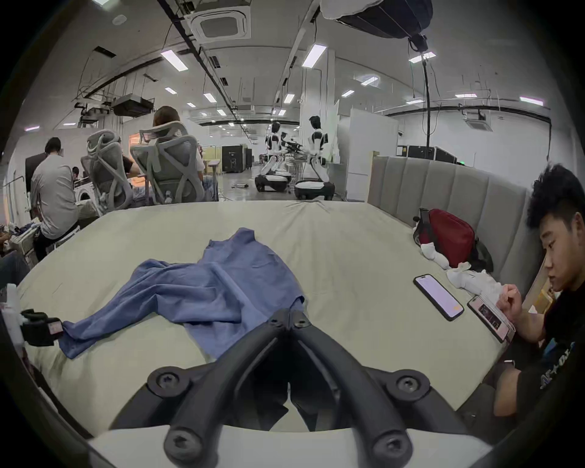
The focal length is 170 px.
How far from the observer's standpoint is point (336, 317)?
29.1cm

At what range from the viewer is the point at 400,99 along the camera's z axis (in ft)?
16.236

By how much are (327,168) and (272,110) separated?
5223mm

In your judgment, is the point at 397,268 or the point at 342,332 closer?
the point at 342,332

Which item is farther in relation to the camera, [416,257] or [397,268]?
[416,257]

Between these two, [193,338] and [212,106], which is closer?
[193,338]

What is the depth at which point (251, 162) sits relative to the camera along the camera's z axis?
693.5 centimetres

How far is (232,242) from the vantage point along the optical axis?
1.653 feet

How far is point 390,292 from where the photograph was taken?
0.347 m

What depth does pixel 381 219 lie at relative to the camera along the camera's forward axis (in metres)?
0.830

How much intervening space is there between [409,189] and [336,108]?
320.3 cm

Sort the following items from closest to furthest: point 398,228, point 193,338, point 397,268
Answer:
1. point 193,338
2. point 397,268
3. point 398,228

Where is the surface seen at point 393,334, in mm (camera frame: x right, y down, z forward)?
(184, 181, 246)

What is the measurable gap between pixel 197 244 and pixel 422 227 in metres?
0.818

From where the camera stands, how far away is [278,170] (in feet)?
14.329

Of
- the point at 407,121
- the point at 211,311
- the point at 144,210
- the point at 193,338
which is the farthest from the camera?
the point at 407,121

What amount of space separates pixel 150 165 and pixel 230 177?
209.01 inches

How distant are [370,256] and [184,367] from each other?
52.9 cm

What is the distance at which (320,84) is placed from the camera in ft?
14.296

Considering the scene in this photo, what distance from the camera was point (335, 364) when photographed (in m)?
0.057

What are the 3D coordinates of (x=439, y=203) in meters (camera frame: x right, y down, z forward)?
(0.626, -0.132, 0.559)

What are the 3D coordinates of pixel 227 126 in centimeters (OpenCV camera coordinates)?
(-285.5, -472.3, 635.4)

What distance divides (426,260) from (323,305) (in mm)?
419
